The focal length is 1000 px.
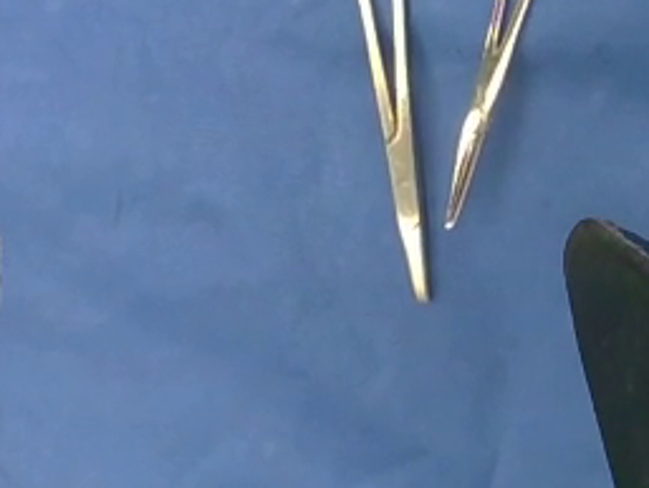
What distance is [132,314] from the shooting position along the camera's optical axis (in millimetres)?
297

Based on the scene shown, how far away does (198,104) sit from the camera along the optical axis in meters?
0.275

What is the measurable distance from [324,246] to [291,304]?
2.0cm

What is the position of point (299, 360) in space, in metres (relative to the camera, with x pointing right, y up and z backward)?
(-0.007, -0.031, -0.280)

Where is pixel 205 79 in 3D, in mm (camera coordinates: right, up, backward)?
(-33, 46, -273)

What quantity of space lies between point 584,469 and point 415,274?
6.3 cm

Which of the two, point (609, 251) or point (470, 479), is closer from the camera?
point (609, 251)

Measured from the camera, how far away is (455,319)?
10.26 inches

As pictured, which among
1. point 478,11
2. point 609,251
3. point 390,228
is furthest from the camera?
point 390,228

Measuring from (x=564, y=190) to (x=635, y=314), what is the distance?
12.2 cm

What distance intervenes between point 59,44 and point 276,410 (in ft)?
0.406

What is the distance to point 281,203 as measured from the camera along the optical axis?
272 millimetres

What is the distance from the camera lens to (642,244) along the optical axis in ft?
0.430

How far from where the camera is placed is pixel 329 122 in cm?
26.2

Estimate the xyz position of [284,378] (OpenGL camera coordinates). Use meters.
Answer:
(-0.012, -0.037, -0.283)

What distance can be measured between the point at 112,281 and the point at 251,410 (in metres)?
0.056

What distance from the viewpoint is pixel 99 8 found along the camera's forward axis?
28.1 cm

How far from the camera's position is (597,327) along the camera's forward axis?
0.141 meters

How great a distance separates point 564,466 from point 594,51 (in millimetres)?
104

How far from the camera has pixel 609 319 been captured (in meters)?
0.136

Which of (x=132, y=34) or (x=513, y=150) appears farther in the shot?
(x=132, y=34)

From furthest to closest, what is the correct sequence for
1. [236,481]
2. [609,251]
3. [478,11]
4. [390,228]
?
[236,481]
[390,228]
[478,11]
[609,251]

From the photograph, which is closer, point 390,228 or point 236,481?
point 390,228
